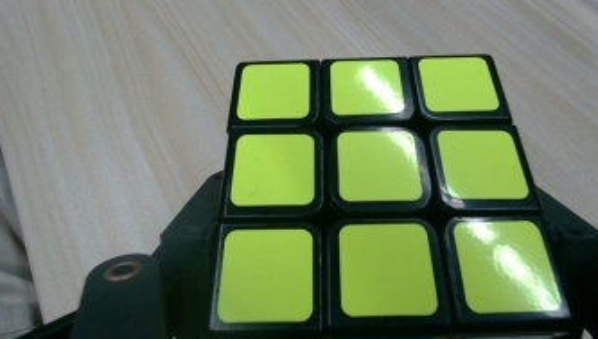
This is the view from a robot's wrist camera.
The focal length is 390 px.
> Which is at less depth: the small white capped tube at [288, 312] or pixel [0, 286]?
I can't find the small white capped tube in this picture.
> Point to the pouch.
I don't see the pouch anywhere in the frame.
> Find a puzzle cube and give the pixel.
[381, 198]
